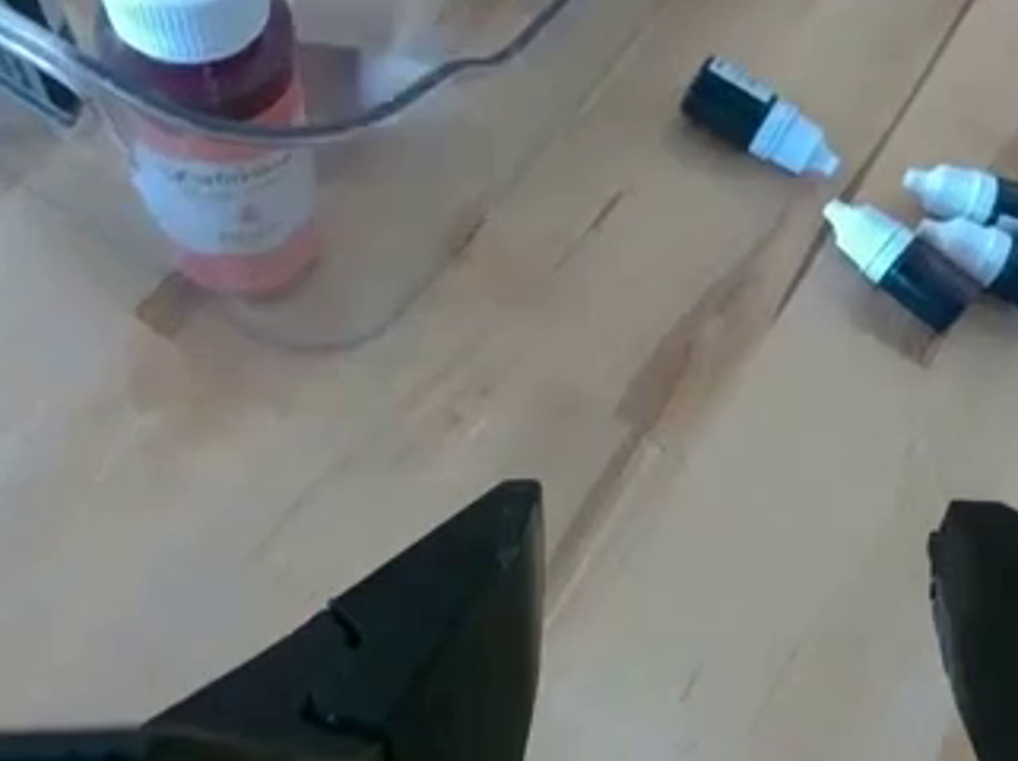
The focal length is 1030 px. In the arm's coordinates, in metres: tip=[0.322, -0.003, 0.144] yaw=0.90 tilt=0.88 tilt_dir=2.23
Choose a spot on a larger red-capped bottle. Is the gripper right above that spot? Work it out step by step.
Larger red-capped bottle: at (185, 77)
Going straight down, the gripper lands at: (530, 727)
Gap right in the picture ~ -0.082 m
Gap up in the picture ~ 0.093 m
Picture right, in the arm's axes = (cos(yaw), sin(yaw)) = (cos(0.90), sin(0.90)) = (0.622, 0.783)
Picture up, in the arm's axes = (-sin(yaw), cos(yaw)) = (-0.783, 0.622)
Move = gap right * picture right + gap up * picture up = -0.082 * (0.622, 0.783) + 0.093 * (-0.783, 0.622) = (-0.124, -0.006) m
Target = tip + move = (0.322, -0.003) + (-0.124, -0.006) = (0.198, -0.009) m
Distance to move = sqrt((-0.124)**2 + (-0.006)**2) = 0.124 m
Lined up (within 0.02 m)? 0.124 >= 0.02, so no
